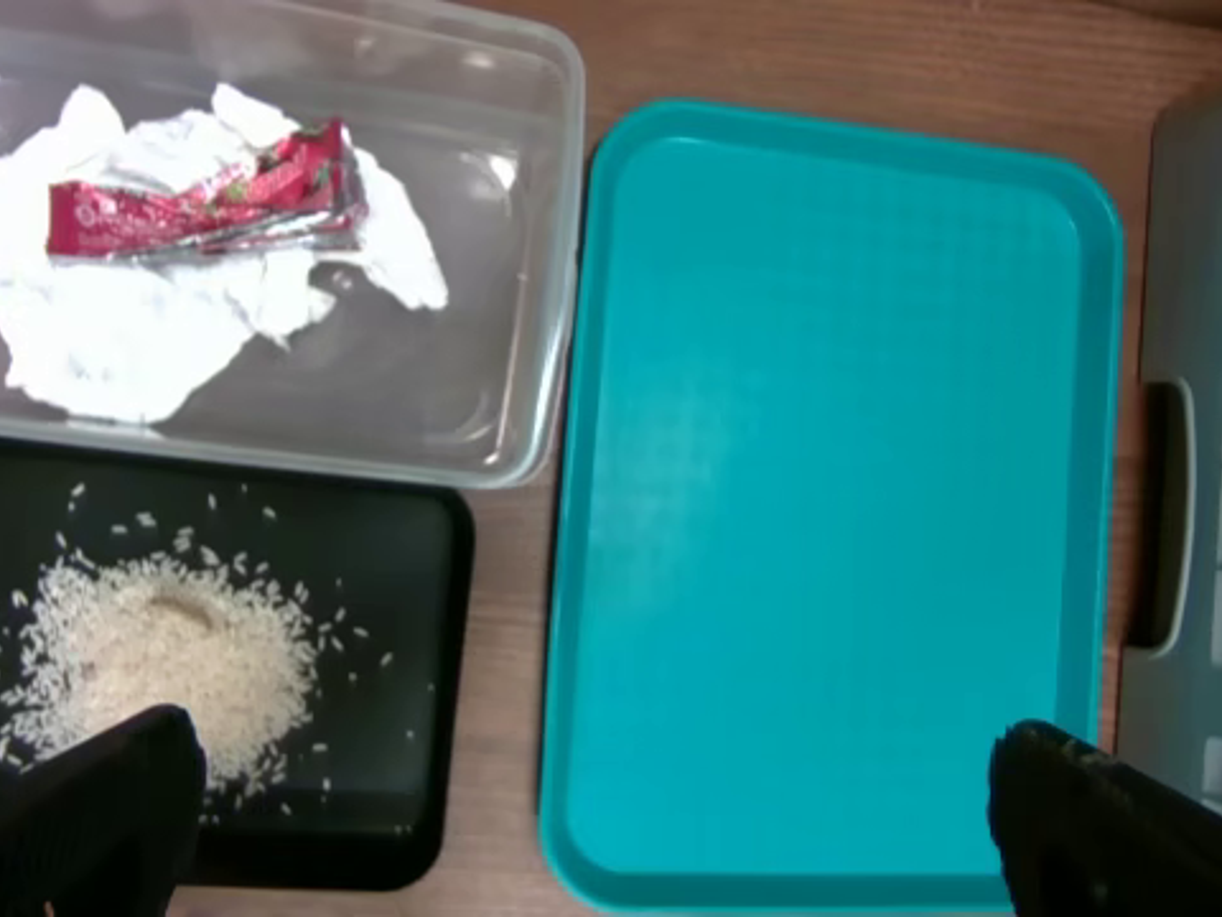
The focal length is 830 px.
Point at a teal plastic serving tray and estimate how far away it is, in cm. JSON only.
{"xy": [833, 510], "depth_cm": 44.7}
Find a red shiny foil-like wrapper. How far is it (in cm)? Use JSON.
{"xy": [288, 202], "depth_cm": 36.3}
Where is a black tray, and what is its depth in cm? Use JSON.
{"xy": [370, 538], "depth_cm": 40.8}
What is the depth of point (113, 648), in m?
0.385
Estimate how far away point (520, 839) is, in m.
0.413
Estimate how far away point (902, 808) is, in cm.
44.7
